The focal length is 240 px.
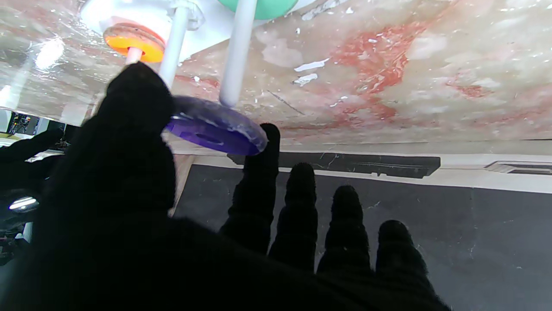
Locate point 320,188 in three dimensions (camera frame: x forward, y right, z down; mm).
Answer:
(586, 106, 89)

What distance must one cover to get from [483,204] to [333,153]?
0.937ft

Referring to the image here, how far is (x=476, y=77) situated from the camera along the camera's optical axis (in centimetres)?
23.2

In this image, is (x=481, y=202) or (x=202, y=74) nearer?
(x=202, y=74)

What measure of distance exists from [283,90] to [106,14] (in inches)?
7.63

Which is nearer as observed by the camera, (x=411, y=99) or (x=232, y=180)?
(x=411, y=99)

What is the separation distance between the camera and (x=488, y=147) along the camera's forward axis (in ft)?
1.25

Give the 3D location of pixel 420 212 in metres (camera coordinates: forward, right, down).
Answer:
(0.457, 0.277, 0.117)

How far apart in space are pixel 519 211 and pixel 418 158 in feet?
0.56

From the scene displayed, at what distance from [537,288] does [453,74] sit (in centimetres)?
37.3

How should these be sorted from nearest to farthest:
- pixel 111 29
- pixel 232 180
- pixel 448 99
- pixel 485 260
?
pixel 111 29 → pixel 448 99 → pixel 485 260 → pixel 232 180

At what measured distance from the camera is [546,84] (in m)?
0.23

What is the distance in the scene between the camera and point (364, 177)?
1.762 feet

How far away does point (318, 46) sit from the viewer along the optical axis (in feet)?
0.71

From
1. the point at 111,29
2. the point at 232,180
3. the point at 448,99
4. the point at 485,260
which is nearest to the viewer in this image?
the point at 111,29

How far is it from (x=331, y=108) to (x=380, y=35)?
0.521 feet

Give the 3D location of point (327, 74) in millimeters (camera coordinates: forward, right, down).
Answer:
(261, 55, -86)

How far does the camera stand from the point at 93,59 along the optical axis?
289 mm

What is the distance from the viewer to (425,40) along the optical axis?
0.19m

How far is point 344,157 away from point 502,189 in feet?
0.92

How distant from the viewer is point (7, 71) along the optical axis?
355 mm

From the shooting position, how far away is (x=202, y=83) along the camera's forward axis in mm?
314
